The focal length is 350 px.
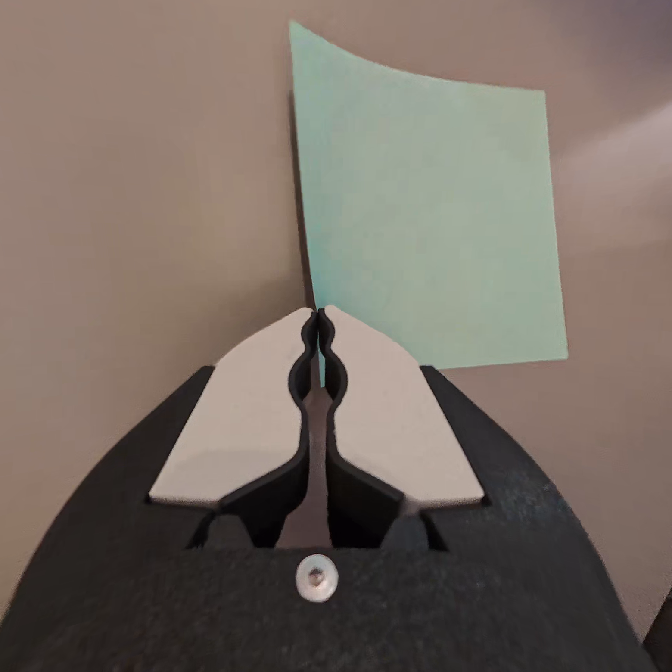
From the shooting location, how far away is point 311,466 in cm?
16.4

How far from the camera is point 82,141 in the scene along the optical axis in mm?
146

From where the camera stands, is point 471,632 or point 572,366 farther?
point 572,366

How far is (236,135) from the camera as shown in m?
0.163

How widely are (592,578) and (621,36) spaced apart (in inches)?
12.04

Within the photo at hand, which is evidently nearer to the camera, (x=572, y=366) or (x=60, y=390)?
(x=60, y=390)

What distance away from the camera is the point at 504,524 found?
0.198 feet

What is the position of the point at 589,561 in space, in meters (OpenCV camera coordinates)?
(0.039, 0.035, 0.056)

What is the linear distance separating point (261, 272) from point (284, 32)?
0.396 feet

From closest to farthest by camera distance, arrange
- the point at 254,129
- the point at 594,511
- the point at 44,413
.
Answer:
the point at 44,413 < the point at 254,129 < the point at 594,511

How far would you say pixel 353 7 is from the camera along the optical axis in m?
0.180

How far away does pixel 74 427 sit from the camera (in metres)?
0.141

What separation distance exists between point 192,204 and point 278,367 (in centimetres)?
10.6

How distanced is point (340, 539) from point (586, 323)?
0.589 feet

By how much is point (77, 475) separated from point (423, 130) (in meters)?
0.232

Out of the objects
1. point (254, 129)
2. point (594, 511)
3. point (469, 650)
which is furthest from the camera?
point (594, 511)

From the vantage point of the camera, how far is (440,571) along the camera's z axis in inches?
1.98

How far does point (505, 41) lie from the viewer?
0.200 metres

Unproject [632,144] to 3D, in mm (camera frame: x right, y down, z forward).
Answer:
(178, -116, 218)

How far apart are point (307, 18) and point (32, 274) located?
17.7cm

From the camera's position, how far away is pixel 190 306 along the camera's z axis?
15.4 centimetres

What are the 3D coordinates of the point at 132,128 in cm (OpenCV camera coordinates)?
(-9.2, -9.3, 15.2)
